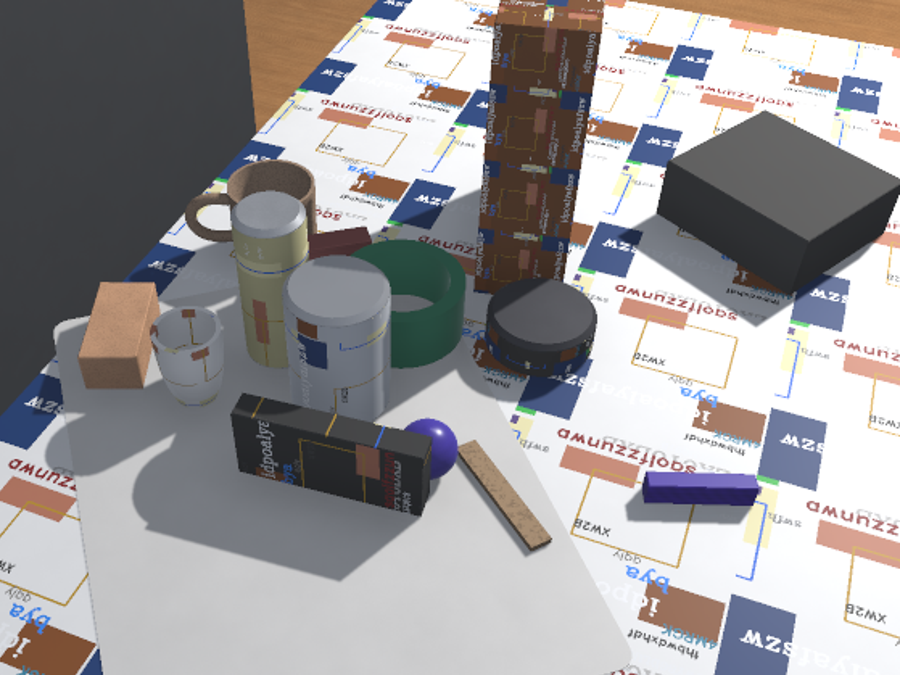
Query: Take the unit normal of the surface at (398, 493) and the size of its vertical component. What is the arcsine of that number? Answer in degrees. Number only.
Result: 0
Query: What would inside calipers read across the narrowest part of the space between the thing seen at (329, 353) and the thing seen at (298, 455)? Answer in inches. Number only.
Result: 1.3
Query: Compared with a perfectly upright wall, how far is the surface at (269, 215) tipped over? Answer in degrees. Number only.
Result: 90
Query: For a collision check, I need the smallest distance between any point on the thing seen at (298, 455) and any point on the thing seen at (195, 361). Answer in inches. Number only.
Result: 1.9
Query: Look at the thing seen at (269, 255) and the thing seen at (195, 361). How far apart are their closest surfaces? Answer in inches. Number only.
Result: 1.0
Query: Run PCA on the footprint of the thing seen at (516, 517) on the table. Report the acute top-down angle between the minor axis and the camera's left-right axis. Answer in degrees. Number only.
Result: 32
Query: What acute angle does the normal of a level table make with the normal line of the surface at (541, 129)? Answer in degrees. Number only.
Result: 90
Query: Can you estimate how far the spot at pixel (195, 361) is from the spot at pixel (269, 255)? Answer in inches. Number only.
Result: 3.6
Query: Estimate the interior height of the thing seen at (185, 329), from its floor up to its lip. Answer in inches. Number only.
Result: 2.5
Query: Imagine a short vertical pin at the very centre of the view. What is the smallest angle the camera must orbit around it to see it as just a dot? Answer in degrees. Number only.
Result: 47
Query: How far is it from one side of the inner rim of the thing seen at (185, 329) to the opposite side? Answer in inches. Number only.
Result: 1.7
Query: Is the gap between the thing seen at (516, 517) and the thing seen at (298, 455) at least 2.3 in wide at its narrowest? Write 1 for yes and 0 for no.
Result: 0
